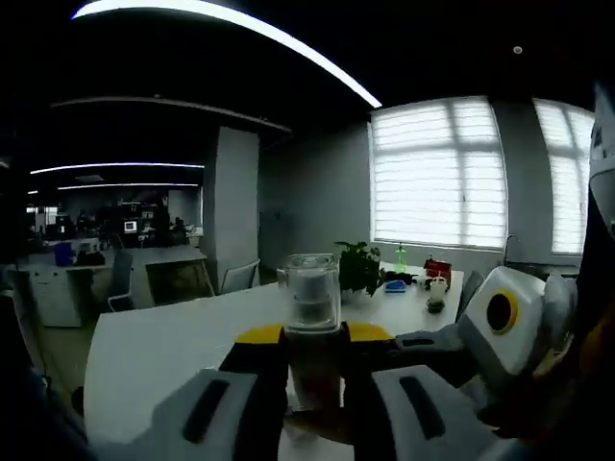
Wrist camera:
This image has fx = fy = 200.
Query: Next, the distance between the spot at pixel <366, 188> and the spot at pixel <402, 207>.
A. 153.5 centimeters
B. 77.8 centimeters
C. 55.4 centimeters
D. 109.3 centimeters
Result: C. 55.4 centimeters
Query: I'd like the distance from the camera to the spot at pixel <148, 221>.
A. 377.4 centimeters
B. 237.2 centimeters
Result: A. 377.4 centimeters
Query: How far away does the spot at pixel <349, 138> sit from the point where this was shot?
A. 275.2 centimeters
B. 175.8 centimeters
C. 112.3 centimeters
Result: A. 275.2 centimeters
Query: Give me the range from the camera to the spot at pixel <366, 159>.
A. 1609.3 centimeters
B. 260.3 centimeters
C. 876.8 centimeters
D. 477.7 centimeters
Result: B. 260.3 centimeters
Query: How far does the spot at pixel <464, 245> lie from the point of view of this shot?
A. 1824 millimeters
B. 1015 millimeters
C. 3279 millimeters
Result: A. 1824 millimeters
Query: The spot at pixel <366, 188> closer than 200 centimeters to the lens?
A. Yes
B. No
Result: B. No
